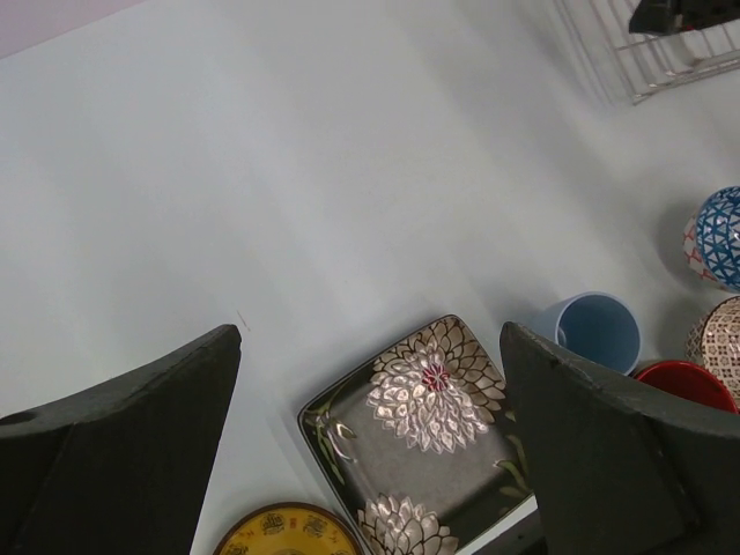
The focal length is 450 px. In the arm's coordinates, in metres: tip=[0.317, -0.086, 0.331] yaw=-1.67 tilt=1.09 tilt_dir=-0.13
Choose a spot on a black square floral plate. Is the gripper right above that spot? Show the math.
Black square floral plate: pixel (414, 444)
Where the gripper would land: (354, 363)
Gap right in the picture ~ 0.060 m
Gap up in the picture ~ -0.079 m
Picture right, in the arm's axes = (cos(yaw), sin(yaw)) = (cos(-1.67), sin(-1.67)) = (-0.099, -0.995)
Picture up, in the arm's axes = (-sin(yaw), cos(yaw)) = (0.995, -0.099)
Move = gap right * picture right + gap up * picture up = 0.060 * (-0.099, -0.995) + (-0.079) * (0.995, -0.099) = (-0.085, -0.052) m
Target = tip + move = (0.317, -0.086) + (-0.085, -0.052) = (0.232, -0.138) m
Distance to move = sqrt((-0.085)**2 + (-0.052)**2) = 0.100 m
Lined up (within 0.02 m)? 0.100 >= 0.02, so no
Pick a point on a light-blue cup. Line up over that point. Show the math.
Light-blue cup: pixel (592, 324)
Where the gripper would land: (354, 363)
Gap right in the picture ~ 0.223 m
Gap up in the picture ~ 0.034 m
Picture right, in the arm's axes = (cos(yaw), sin(yaw)) = (cos(-1.67), sin(-1.67)) = (-0.099, -0.995)
Picture up, in the arm's axes = (-sin(yaw), cos(yaw)) = (0.995, -0.099)
Move = gap right * picture right + gap up * picture up = 0.223 * (-0.099, -0.995) + 0.034 * (0.995, -0.099) = (0.012, -0.225) m
Target = tip + move = (0.317, -0.086) + (0.012, -0.225) = (0.329, -0.311) m
Distance to move = sqrt(0.012**2 + (-0.225)**2) = 0.225 m
Lined up to begin with (within 0.02 m)? 0.225 >= 0.02, so no
